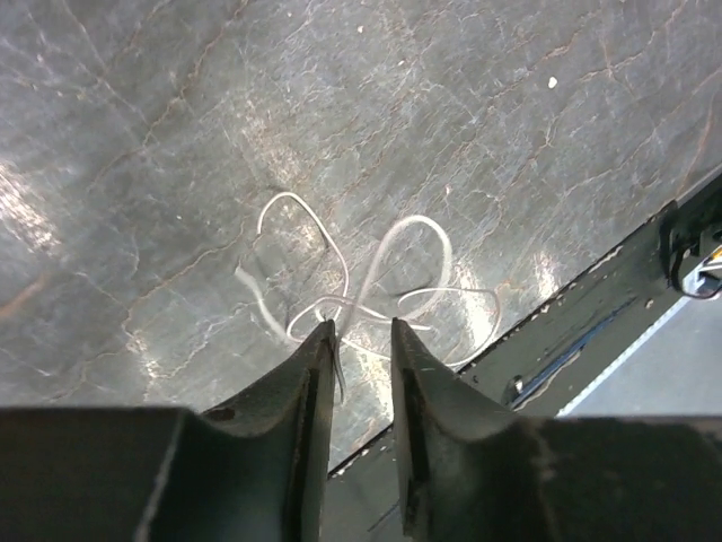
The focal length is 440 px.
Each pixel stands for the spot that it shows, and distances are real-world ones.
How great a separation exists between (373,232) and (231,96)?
0.313 ft

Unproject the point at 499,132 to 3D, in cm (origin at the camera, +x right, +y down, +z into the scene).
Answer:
(7.7, -8.2, 25.9)

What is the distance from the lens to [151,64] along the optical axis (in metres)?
0.16

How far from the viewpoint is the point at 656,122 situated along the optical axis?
0.34m

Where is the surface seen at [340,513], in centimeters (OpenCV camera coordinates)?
(-1.8, 15.6, 28.4)

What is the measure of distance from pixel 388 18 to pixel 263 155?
0.287 ft

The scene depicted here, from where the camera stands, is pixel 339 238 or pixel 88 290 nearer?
pixel 88 290

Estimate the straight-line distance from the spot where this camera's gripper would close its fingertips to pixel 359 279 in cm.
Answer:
9.2

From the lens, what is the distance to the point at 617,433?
3.3cm

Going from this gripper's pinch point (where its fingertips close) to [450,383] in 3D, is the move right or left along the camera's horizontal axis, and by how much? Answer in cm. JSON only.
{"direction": "right", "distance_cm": 1.9}

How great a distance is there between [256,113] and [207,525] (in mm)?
174

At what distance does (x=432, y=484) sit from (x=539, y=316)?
29.1 centimetres

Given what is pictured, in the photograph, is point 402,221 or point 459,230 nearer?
point 402,221

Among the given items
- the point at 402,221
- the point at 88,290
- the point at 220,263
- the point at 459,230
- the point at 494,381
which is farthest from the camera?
the point at 494,381

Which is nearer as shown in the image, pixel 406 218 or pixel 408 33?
pixel 408 33

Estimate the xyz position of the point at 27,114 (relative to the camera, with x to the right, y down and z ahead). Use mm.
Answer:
(-117, -54, 150)

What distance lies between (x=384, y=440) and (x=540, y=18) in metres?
0.27

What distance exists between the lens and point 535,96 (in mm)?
265

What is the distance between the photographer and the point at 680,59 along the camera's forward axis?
1.078 feet

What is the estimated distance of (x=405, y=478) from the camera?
0.360ft

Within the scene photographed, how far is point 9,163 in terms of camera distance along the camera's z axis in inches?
5.96

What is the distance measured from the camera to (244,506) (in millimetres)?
55

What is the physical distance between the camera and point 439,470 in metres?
0.06

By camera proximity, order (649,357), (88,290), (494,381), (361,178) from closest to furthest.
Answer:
(88,290), (361,178), (494,381), (649,357)

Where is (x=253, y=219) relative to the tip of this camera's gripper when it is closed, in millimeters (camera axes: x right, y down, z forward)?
(-50, -43, 52)

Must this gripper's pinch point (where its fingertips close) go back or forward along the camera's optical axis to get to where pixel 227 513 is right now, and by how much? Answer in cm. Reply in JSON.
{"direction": "back", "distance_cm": 9.9}

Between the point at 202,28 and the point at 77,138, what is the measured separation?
6.2 cm
